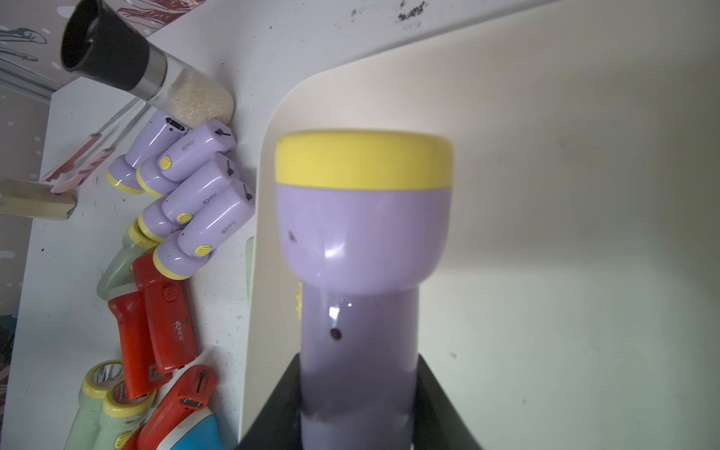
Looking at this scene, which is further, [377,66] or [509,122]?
[509,122]

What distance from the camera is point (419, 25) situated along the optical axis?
0.230m

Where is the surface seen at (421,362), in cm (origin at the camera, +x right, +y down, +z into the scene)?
(2.2, 4.5, 8.8)

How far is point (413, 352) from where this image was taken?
0.252 feet

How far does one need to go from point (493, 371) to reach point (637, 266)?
0.348 feet

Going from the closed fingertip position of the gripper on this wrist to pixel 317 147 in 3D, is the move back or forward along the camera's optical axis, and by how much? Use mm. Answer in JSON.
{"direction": "back", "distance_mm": 37}

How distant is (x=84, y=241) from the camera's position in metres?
0.418

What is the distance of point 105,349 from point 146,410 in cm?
14.3

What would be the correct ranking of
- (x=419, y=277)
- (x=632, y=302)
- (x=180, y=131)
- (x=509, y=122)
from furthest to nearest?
(x=180, y=131) → (x=509, y=122) → (x=632, y=302) → (x=419, y=277)

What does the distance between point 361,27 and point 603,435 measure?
35.1 cm

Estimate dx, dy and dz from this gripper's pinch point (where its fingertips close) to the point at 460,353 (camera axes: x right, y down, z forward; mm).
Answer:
(74, 38, 89)

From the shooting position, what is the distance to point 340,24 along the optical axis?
0.266 m

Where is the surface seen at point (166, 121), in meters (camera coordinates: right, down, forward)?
(-0.238, -0.117, 0.313)

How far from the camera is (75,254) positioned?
426 millimetres

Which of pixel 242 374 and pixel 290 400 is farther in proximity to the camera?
pixel 242 374

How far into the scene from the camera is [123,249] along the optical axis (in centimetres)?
30.5

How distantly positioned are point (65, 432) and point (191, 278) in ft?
1.083

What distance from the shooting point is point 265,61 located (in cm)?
30.2

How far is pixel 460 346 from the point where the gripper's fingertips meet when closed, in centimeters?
12.1

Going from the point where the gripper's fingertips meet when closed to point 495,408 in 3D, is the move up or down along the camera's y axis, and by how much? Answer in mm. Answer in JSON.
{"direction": "down", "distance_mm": 68}

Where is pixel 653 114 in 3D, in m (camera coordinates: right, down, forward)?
(0.184, -0.063, 0.157)

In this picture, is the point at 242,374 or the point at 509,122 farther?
the point at 242,374

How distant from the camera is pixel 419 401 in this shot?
0.264 feet

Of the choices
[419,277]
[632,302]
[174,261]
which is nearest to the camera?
[419,277]

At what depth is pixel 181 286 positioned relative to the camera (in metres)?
0.299

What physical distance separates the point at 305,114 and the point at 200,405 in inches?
10.98

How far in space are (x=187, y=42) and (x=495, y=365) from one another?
0.524 meters
